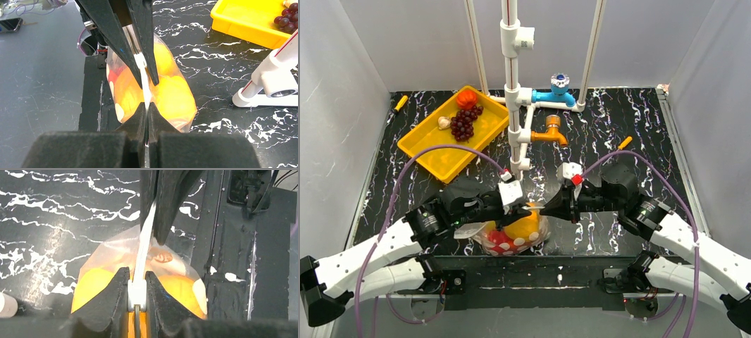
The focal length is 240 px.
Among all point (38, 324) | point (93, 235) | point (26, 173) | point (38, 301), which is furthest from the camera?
point (26, 173)

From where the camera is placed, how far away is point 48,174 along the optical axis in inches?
17.22

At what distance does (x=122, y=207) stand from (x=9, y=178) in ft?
0.724

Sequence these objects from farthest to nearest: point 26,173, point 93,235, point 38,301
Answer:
point 26,173, point 93,235, point 38,301

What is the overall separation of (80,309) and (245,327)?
0.066 meters

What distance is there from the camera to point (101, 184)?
43.1 centimetres

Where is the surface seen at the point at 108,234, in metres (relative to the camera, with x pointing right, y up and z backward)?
(-0.067, 0.033, -0.398)

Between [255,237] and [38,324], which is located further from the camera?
[255,237]

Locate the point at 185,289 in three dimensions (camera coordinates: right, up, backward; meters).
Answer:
(0.026, -0.025, -0.177)

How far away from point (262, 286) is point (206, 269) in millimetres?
85

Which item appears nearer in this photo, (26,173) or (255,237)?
(255,237)

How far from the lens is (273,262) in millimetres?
384

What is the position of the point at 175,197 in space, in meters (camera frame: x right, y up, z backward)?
(0.015, 0.032, -0.137)

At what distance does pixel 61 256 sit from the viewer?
0.384 m

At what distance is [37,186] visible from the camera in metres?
0.428

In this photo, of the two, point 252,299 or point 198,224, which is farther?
point 198,224

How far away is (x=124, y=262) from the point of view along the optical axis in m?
0.180

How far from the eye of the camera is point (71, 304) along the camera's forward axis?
0.359 meters

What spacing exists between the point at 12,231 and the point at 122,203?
0.191 meters

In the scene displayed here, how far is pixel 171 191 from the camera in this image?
0.129 metres

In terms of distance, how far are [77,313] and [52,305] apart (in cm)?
30.4

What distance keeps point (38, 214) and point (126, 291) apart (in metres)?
0.356

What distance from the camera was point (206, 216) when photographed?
414 mm
